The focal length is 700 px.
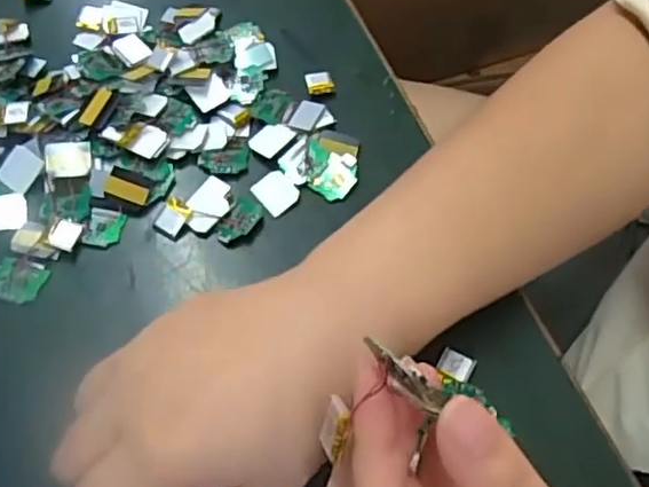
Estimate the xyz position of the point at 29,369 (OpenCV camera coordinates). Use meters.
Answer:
(-0.130, 0.054, 0.316)

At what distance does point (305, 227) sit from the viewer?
0.350 meters

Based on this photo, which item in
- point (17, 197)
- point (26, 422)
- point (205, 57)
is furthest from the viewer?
point (205, 57)

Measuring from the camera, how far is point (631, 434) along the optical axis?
35.8 centimetres

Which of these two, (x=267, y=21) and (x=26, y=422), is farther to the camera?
(x=267, y=21)

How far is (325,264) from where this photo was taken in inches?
10.76

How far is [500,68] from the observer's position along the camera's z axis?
2.417ft

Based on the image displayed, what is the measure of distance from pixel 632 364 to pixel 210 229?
226 millimetres

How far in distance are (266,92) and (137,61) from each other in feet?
0.241

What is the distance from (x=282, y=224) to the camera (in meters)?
0.350

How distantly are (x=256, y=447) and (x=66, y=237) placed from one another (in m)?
0.152

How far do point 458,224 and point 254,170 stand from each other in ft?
0.405

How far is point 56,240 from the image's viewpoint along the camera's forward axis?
0.335 meters

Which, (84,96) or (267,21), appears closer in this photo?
(84,96)

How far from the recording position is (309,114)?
1.227 ft

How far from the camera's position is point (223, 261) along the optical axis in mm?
339

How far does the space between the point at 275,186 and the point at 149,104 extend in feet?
0.268

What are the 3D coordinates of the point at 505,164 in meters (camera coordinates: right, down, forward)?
(0.079, -0.035, 0.299)

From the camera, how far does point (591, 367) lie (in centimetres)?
38.5

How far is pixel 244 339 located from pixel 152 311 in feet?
0.296

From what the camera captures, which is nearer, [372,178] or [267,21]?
[372,178]

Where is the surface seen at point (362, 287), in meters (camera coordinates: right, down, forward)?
(0.014, 0.015, 0.265)

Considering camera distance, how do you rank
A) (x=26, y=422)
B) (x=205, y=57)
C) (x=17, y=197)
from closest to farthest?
1. (x=26, y=422)
2. (x=17, y=197)
3. (x=205, y=57)
